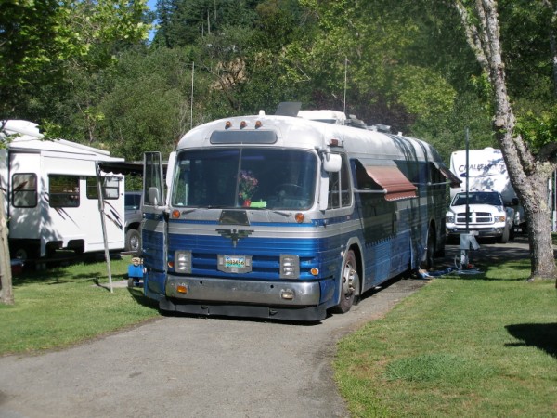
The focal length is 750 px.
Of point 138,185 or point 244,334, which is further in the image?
point 138,185

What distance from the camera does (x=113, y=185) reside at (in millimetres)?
21250

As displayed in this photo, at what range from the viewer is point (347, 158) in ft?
38.0

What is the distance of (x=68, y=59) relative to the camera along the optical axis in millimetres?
13469

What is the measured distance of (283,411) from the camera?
21.2 ft

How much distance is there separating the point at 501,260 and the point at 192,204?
38.9 feet

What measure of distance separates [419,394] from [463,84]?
62.2ft

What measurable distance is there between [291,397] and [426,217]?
11.2 m

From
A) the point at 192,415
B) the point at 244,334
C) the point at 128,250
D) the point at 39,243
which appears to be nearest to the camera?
the point at 192,415

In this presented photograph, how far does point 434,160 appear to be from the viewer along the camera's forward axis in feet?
62.8

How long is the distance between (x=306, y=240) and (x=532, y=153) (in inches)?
302

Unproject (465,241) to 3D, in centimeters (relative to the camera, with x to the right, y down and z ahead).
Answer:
(422, 74, 1684)

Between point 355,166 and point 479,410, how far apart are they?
6292mm

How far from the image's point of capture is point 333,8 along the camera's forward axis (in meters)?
39.6

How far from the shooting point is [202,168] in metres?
10.7

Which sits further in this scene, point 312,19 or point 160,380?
point 312,19

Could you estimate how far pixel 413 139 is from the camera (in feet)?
58.1

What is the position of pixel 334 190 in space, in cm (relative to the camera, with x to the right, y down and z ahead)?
(81, -26, 1080)

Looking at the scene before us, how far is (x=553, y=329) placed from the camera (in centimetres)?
903

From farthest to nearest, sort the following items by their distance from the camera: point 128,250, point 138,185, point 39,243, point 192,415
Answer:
point 138,185 → point 128,250 → point 39,243 → point 192,415

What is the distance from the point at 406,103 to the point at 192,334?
104 feet

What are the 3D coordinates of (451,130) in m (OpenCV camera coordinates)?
(10.19, -4.62, 43.91)

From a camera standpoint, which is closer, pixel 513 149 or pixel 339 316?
pixel 339 316
